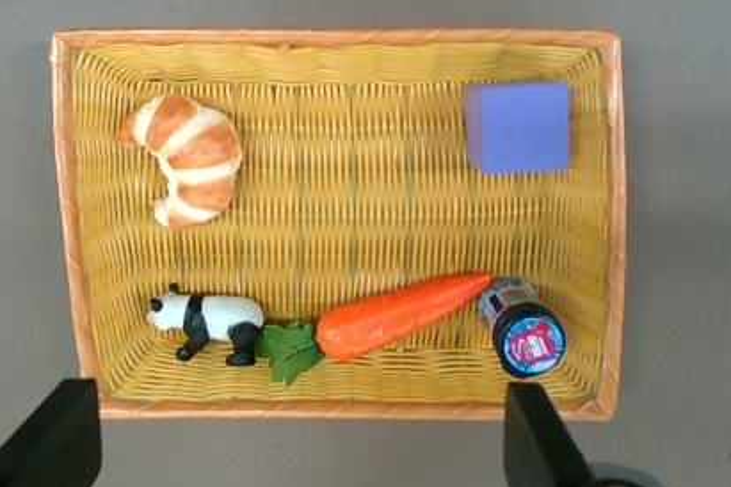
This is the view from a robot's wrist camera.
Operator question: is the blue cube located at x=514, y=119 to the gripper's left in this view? nope
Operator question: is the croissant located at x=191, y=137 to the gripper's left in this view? yep
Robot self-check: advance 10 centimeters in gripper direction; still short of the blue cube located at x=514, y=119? yep
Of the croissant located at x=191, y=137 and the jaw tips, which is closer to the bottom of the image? The jaw tips are nearer the bottom of the image than the croissant located at x=191, y=137.
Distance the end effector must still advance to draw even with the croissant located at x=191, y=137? Looks like 0.329 meters.
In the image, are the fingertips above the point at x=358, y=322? Nope.
